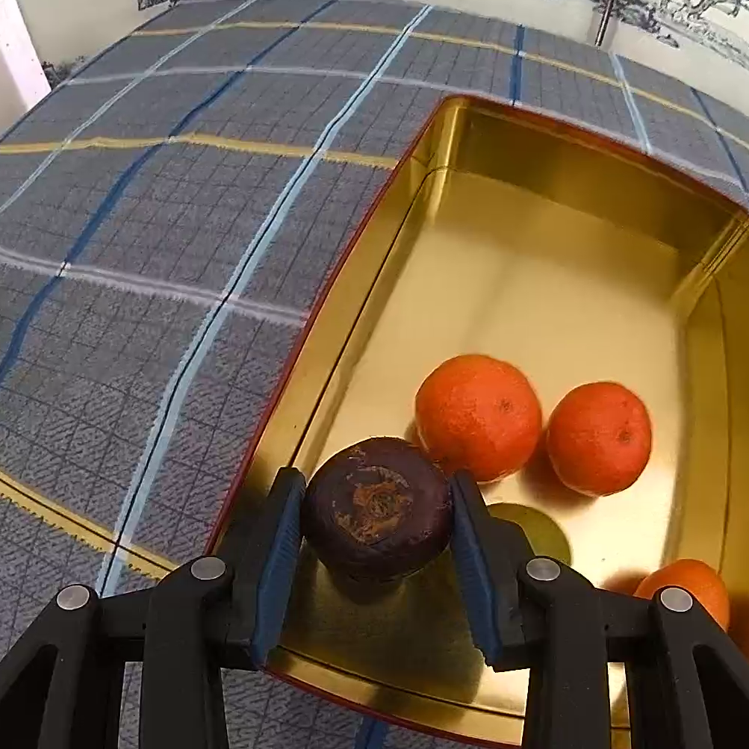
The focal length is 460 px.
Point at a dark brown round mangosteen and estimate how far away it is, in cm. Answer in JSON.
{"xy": [377, 514], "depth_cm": 10.4}
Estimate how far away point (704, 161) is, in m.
0.27
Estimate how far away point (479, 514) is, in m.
0.10
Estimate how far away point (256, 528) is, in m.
0.09
